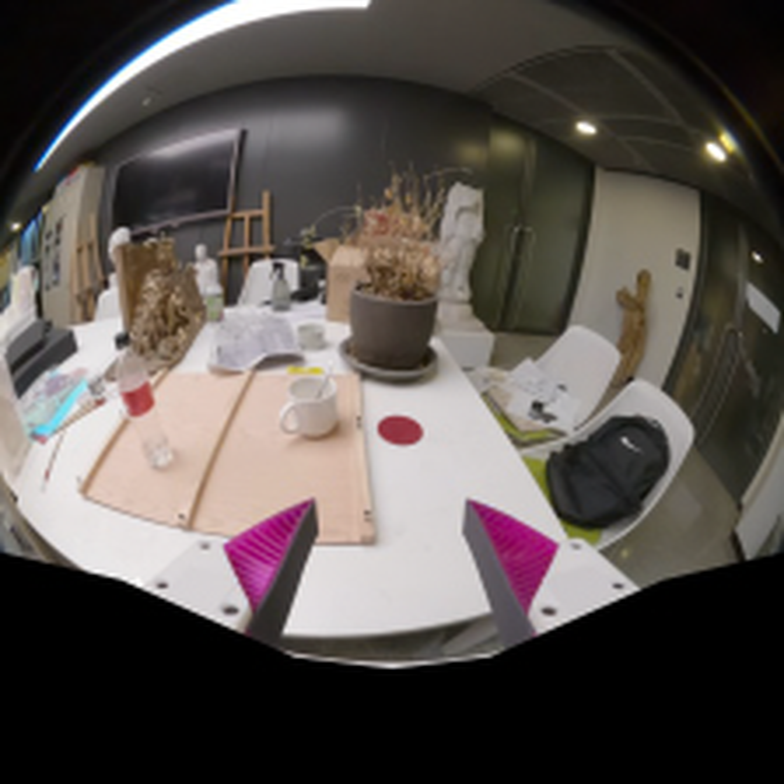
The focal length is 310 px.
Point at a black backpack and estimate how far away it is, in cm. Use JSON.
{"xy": [603, 481], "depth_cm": 73.3}
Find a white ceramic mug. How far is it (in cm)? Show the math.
Pixel: (313, 418)
Endpoints: (285, 407), (334, 407)
Size in pixels = 334 - 285 = 49 px
True size ≈ 8.6 cm
Distance from the camera = focal length × true size / size in pixels = 310 × 8.6 / 49 = 54.4 cm
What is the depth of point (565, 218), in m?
2.85
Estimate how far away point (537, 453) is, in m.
1.02
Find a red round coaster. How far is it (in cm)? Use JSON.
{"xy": [400, 432], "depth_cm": 59.5}
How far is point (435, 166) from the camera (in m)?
2.26
